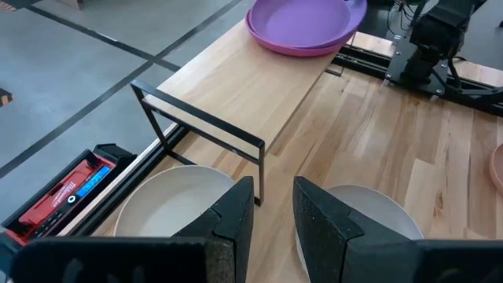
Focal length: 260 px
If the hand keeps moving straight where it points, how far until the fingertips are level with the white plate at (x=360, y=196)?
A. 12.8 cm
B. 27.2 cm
B
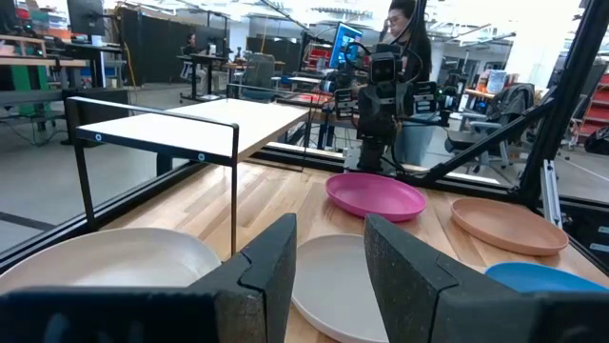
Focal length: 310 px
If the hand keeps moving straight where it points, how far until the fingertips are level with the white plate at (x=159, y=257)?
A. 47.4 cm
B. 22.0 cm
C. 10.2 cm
B
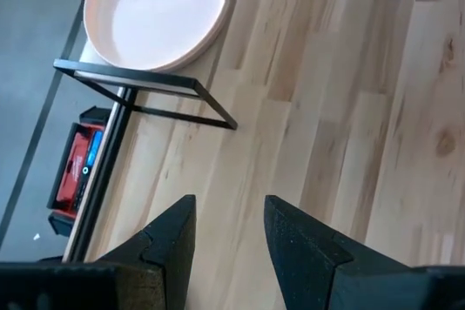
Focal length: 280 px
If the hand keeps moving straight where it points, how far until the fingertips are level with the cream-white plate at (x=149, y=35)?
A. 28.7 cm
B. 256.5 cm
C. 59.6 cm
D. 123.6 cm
A
